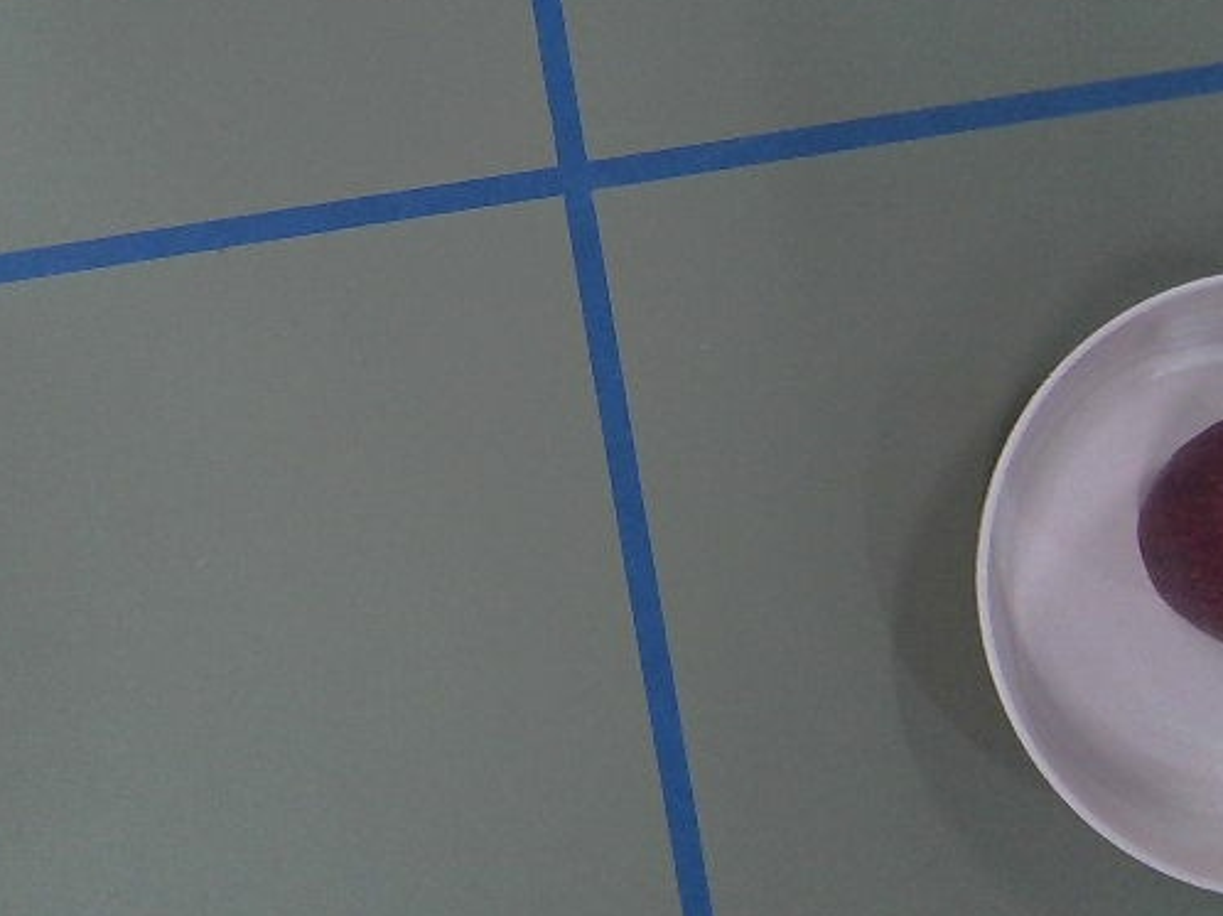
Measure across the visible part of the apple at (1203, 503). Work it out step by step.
True size ≈ 6.0 cm
Opposite edges: (1203, 433), (1203, 629)
Apparent size = 629 - 433 = 196 px
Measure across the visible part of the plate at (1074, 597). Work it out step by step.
True size ≈ 16.8 cm
Opposite edges: (1123, 315), (1123, 848)
Apparent size = 848 - 315 = 533 px
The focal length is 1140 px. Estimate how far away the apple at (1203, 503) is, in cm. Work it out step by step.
Depth = focal length × true size / apparent size = 1140 × 6.0 / 196 = 34.9 cm
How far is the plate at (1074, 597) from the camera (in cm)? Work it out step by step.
Depth = focal length × true size / apparent size = 1140 × 16.8 / 533 = 35.9 cm
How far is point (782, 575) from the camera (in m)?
0.39
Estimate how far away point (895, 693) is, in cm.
38.4
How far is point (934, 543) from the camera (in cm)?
38.6
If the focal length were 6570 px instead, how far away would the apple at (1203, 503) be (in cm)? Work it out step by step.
Depth = focal length × true size / apparent size = 6570 × 6.0 / 196 = 201.1 cm
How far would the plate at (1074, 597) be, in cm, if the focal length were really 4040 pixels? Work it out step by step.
Depth = focal length × true size / apparent size = 4040 × 16.8 / 533 = 127.3 cm
